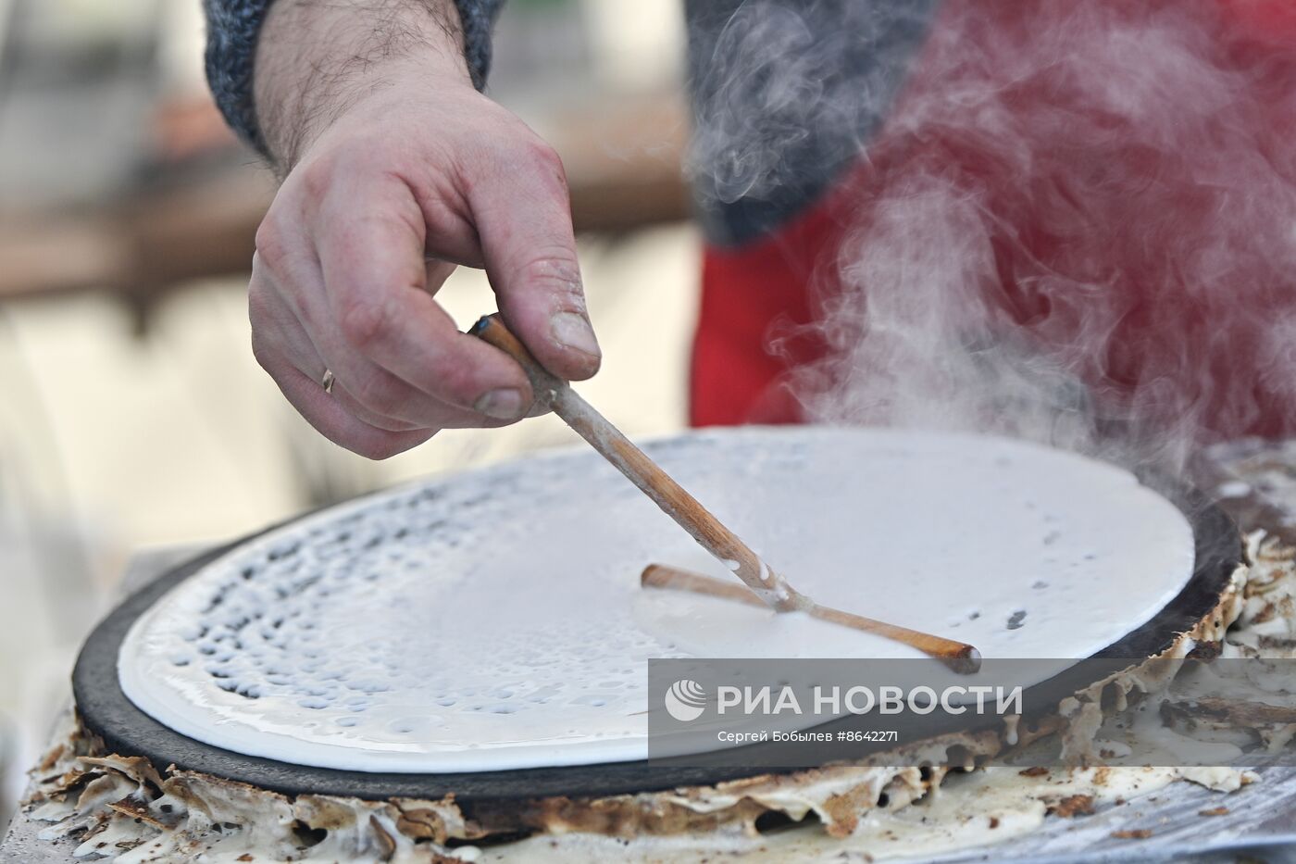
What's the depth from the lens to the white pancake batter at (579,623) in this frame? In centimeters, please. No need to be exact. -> Somewhere near 63 centimeters.
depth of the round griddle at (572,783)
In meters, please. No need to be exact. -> That's 0.52 meters.
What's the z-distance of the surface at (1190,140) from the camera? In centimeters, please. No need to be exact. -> Somewhere near 81 centimeters.
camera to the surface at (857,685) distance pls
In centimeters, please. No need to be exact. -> It's 54 centimeters away.
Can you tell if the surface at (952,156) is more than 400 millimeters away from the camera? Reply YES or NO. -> YES
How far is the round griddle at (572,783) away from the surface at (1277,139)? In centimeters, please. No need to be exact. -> 47 centimeters
